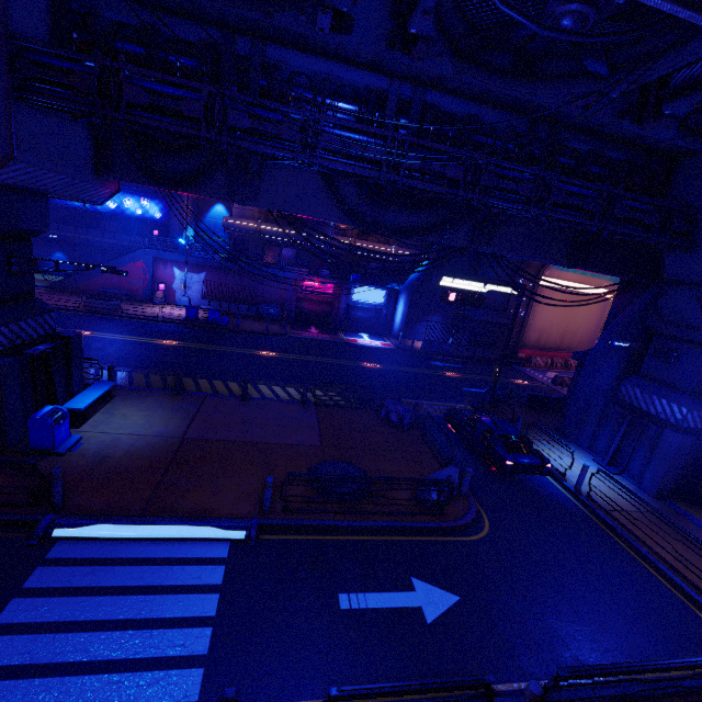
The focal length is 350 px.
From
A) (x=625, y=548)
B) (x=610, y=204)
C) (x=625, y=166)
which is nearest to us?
(x=625, y=548)

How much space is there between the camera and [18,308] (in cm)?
1095

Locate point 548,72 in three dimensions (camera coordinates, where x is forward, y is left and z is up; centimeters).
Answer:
(802, -453, 636)

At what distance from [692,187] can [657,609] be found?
1357 centimetres

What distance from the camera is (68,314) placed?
25.1 meters

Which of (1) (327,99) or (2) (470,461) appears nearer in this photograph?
(1) (327,99)

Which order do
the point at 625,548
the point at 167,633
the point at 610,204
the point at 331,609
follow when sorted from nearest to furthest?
1. the point at 167,633
2. the point at 331,609
3. the point at 625,548
4. the point at 610,204

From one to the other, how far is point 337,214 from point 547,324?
29.9m

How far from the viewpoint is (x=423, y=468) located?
13.2 meters

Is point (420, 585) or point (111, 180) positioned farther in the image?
point (111, 180)

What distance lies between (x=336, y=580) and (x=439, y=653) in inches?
99.7

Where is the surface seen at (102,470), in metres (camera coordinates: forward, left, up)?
(10.23, 7.24, -3.47)

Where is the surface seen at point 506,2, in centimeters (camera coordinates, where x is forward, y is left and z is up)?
(385, -170, 382)

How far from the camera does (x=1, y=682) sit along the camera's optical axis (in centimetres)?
555

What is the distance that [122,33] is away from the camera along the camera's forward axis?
10586mm

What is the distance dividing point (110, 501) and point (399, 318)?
28805mm

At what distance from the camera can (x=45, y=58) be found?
339 inches

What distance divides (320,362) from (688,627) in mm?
19641

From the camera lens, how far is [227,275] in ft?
108

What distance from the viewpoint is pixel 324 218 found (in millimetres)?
14047

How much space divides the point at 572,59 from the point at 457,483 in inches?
460

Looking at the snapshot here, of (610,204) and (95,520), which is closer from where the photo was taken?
(95,520)

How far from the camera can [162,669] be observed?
6.06 m
